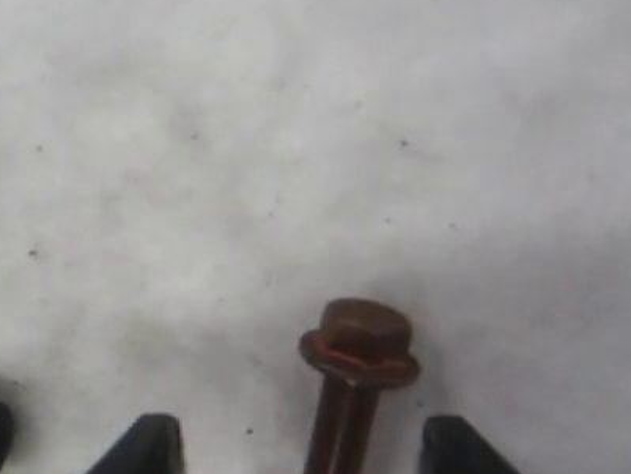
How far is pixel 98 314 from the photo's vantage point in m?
0.148

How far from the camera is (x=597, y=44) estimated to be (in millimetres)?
127

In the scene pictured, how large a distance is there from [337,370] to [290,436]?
0.082 feet

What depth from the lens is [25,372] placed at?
15.2 centimetres

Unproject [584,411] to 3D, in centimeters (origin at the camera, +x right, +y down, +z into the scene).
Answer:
(4.7, 3.0, 13.5)

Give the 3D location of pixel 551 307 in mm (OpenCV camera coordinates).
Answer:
(41, 12, 134)

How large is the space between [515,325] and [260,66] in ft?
0.209

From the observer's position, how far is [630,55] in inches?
4.99

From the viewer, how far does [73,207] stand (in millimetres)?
146

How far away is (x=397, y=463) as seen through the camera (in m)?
0.142

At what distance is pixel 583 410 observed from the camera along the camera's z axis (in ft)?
0.442

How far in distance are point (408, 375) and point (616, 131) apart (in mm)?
53

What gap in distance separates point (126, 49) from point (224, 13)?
0.064 feet

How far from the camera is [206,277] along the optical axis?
144 millimetres

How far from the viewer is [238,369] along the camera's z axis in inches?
5.70

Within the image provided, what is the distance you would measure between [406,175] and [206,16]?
0.045 m

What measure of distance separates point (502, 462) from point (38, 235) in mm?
96

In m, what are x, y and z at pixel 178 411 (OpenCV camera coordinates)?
(-0.027, 0.034, 0.148)
